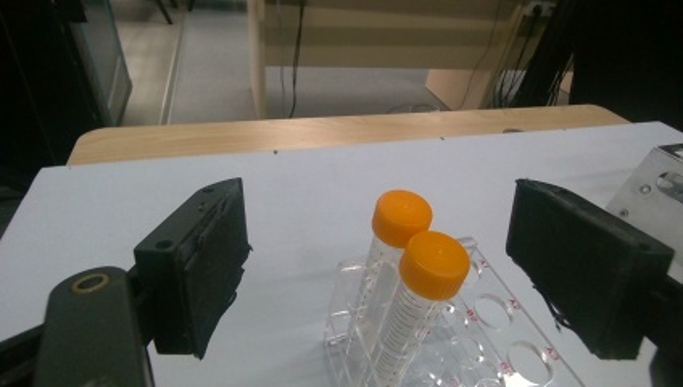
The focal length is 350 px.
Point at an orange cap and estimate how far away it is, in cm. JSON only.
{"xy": [435, 260], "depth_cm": 10.8}
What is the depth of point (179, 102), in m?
1.818
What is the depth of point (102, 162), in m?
0.345
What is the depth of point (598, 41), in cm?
122.8
